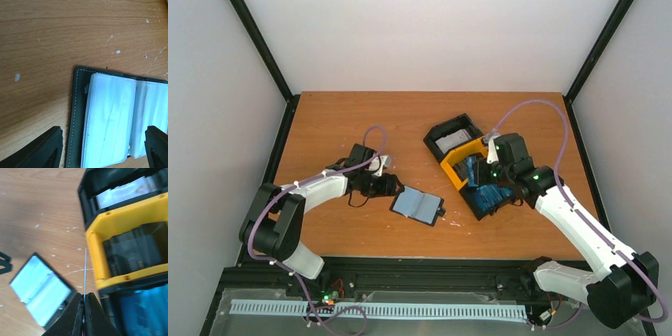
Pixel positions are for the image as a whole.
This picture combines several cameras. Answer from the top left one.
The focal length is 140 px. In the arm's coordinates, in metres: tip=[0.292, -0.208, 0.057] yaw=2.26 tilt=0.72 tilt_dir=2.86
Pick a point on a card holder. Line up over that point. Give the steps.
Card holder: pixel (120, 115)
Where the gripper would land: (77, 119)
Gap right in the picture ≈ 0.046 m
Gap up in the picture ≈ -0.001 m
Picture right, in the arm's axes = (cos(yaw), sin(yaw)) = (cos(2.26), sin(2.26)) = (-0.636, 0.772)
Picture up, in the arm's axes = (-sin(yaw), cos(yaw)) = (-0.772, -0.636)
Move = gap right · picture right + gap up · picture up = 0.046 · (-0.636, 0.772) + (-0.001) · (-0.772, -0.636) = (-0.028, 0.036) m
New position = tip + move = (0.292, -0.208) + (-0.028, 0.036) = (0.264, -0.172) m
Length of the move = √((-0.028)² + 0.036²) = 0.046 m
Already lined up (within 0.02 m)? 0.046 ≥ 0.02, so no
